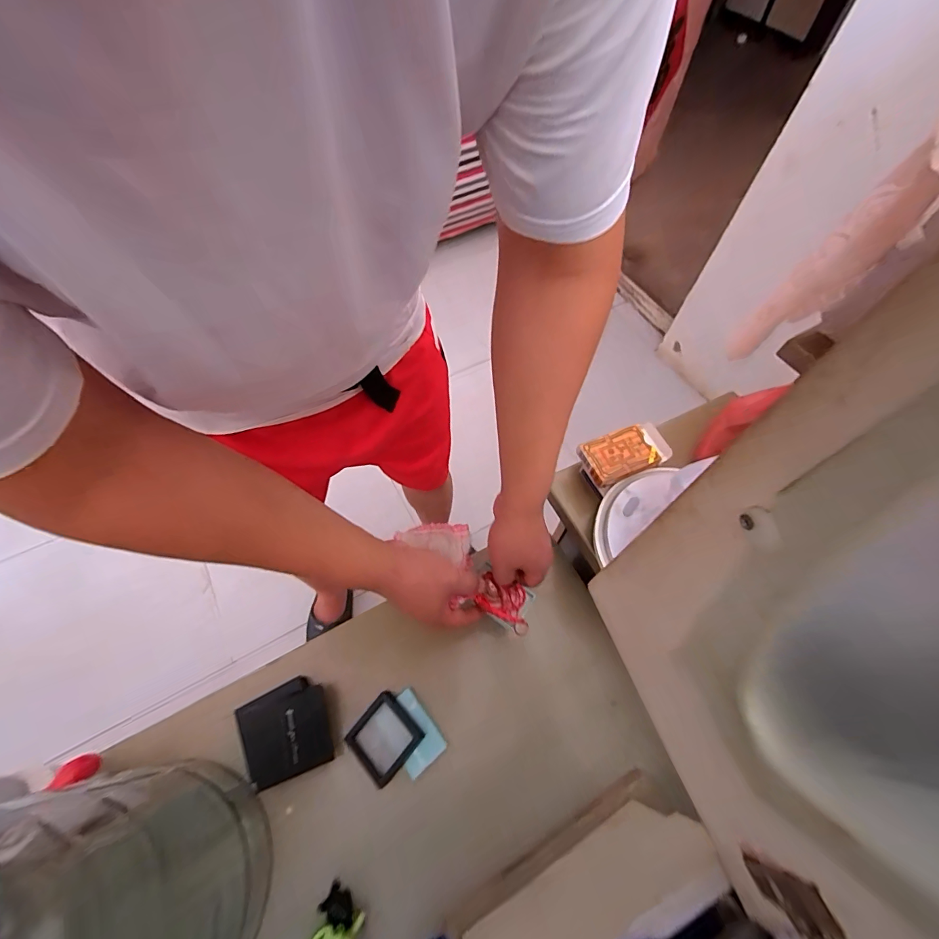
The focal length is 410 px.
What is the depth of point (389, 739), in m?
0.474
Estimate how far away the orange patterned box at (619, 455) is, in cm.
53.1
